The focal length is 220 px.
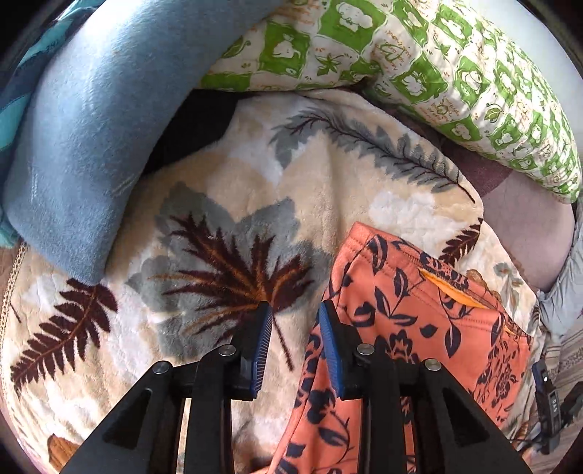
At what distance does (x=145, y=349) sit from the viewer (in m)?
0.11

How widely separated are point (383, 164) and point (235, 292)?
180 millimetres

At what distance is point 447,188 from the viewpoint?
0.20 meters

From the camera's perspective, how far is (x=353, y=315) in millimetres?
147

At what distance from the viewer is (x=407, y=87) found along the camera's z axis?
132mm

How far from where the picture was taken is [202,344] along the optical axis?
5.14 inches

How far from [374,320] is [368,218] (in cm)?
9.0

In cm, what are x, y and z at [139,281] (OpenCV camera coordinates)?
(-10.3, 2.3, 12.4)

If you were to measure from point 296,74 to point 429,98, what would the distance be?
11.5 centimetres

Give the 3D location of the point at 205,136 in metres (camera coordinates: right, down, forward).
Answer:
(-0.071, -0.089, 0.156)

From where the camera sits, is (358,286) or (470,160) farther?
(470,160)

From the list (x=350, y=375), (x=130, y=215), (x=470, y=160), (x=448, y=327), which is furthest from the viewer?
(x=470, y=160)

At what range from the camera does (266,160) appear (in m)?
0.17

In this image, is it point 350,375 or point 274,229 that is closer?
point 350,375

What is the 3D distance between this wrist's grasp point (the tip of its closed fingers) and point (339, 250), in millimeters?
62

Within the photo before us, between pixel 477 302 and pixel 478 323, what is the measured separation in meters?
0.02

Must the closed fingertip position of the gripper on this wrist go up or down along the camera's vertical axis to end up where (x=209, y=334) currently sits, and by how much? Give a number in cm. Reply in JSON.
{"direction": "down", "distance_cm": 2.3}

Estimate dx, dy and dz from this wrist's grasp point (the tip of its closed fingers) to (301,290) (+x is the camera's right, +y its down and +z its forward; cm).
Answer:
(0.6, -0.5, 2.6)

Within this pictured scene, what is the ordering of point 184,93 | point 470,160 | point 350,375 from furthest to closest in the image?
1. point 470,160
2. point 184,93
3. point 350,375

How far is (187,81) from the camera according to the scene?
3.63 inches

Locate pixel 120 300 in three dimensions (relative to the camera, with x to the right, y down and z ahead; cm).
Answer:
(-11.8, 3.7, 11.7)

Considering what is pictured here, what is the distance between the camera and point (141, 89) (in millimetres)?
75

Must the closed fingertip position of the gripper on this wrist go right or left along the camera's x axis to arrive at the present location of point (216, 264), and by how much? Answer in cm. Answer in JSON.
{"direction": "left", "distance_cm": 5.2}

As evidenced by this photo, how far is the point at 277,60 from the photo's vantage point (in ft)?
0.39

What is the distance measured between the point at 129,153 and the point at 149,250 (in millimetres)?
66

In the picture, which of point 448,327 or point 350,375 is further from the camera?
point 448,327

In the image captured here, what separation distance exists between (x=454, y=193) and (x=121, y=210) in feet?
1.00
